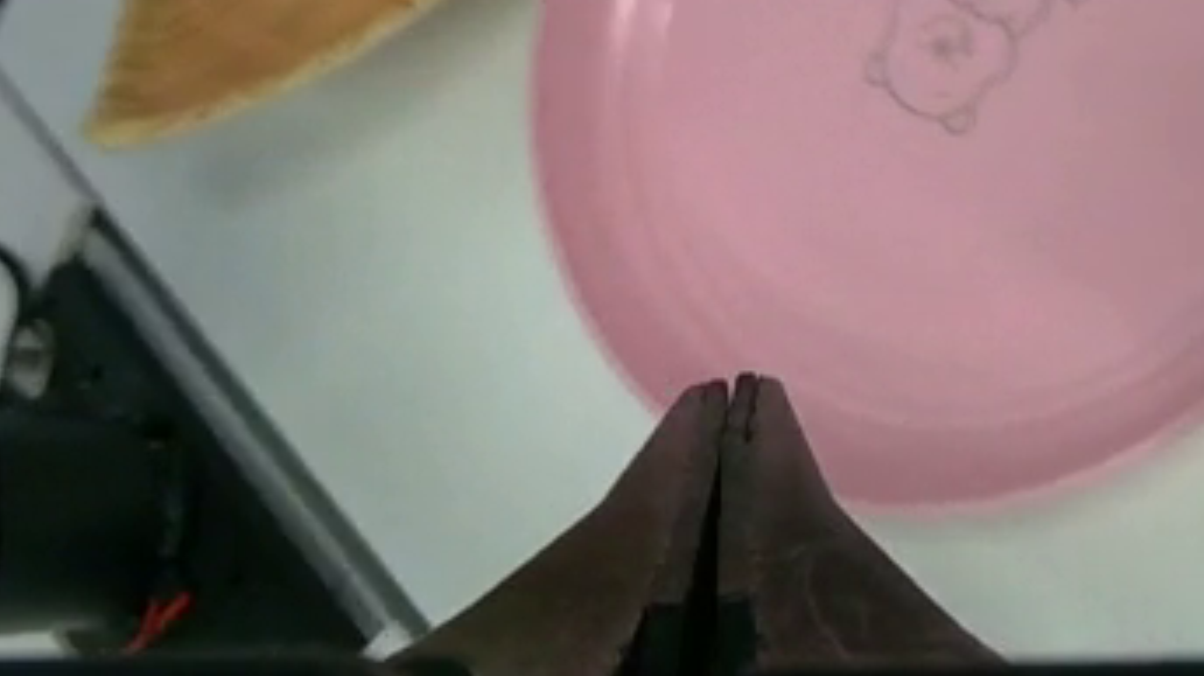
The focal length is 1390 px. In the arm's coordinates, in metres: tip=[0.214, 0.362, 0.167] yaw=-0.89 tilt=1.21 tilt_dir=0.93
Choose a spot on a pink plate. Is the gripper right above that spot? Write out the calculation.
Pink plate: pixel (988, 15)
Spot straight below the gripper: (1156, 494)
Error right in the picture ≈ -0.025 m
Error up in the picture ≈ 0.099 m
Picture right, in the arm's axes = (cos(yaw), sin(yaw)) = (cos(-0.89), sin(-0.89)) = (0.629, -0.777)
Picture up, in the arm's axes = (-sin(yaw), cos(yaw)) = (0.777, 0.629)
Move = error right × picture right + error up × picture up = -0.025 × (0.629, -0.777) + 0.099 × (0.777, 0.629) = (0.061, 0.082) m
Target = tip + move = (0.214, 0.362) + (0.061, 0.082) = (0.275, 0.444) m
Distance to move = √(0.061² + 0.082²) = 0.102 m
Lined up (within 0.02 m)? 0.102 ≥ 0.02, so no
